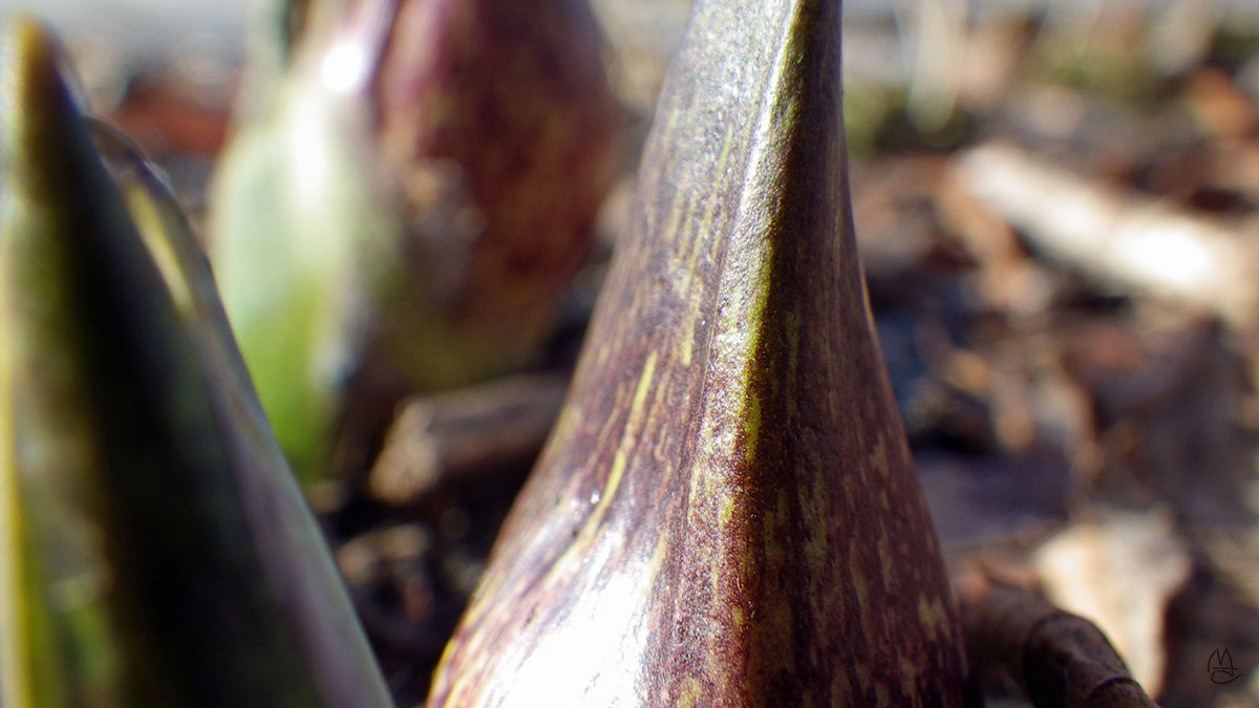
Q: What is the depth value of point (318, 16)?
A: Approx. 324 mm.
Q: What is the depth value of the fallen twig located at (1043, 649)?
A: Approx. 173 mm.
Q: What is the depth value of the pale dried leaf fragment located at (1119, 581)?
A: Approx. 250 mm.
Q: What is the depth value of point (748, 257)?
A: Approx. 146 mm.
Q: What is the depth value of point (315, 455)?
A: Approx. 310 mm.
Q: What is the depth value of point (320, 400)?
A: Approx. 308 mm.
